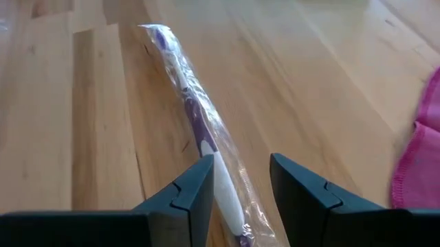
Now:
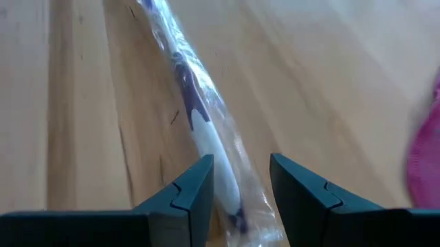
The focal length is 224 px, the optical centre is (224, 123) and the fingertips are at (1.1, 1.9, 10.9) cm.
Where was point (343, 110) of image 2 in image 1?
[336, 142]
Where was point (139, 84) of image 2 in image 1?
[154, 116]
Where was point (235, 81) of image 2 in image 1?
[239, 115]
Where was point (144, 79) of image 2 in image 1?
[158, 112]
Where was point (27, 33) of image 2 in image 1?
[54, 66]
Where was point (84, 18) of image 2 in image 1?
[103, 54]
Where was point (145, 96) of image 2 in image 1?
[159, 127]
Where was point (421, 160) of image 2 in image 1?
[403, 185]
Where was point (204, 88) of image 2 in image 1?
[212, 121]
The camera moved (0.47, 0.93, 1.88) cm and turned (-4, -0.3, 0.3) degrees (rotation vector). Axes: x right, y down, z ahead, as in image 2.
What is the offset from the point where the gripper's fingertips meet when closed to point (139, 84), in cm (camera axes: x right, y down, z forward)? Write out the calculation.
Match in image 1: (154, 116)
Lens distortion: small
Without the rotation = (154, 116) rotated by (4, 0.3, -0.3) degrees = (155, 101)
Disparity in y = 101 - 84 = 17 px
Pixels from centre = 101 - 123 = -22 px
Depth = (focal length * move down - pixels from centre * move ahead) / disparity = (224 * 0.93 - (-22) * 1.88) / 17 = (208.32 - (-41.36)) / 17 = 249.68 / 17 = 14.7 cm
Right of the camera = (x - centre x) * depth / focal length = (139 - 224) * 14.7 / 224 = -5.6 cm
Down from the camera = (y - centre y) * depth / focal length = (84 - 123) * 14.7 / 224 = -2.6 cm
Offset = (right, down, depth) - fingertips = (-5.6, -2.6, 14.7) - (1.1, 1.9, 10.9) = (-6.7, -4.5, 3.8) cm
Would the fingertips close on that exact spot? no
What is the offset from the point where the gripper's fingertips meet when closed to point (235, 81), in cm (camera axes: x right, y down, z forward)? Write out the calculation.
Match in image 1: (239, 115)
Lens distortion: small
Without the rotation = (239, 115) rotated by (4, 0.3, -0.3) degrees = (240, 99)
Disparity in y = 99 - 81 = 18 px
Pixels from centre = 99 - 123 = -24 px
Depth = (focal length * move down - pixels from centre * move ahead) / disparity = (224 * 0.93 - (-24) * 1.88) / 18 = (208.32 - (-45.12)) / 18 = 253.44 / 18 = 14.1 cm
Right of the camera = (x - centre x) * depth / focal length = (235 - 224) * 14.1 / 224 = 0.7 cm
Down from the camera = (y - centre y) * depth / focal length = (81 - 123) * 14.1 / 224 = -2.6 cm
Offset = (right, down, depth) - fingertips = (0.7, -2.6, 14.1) - (1.1, 1.9, 10.9) = (-0.4, -4.5, 3.2) cm
Would the fingertips close on that exact spot? no
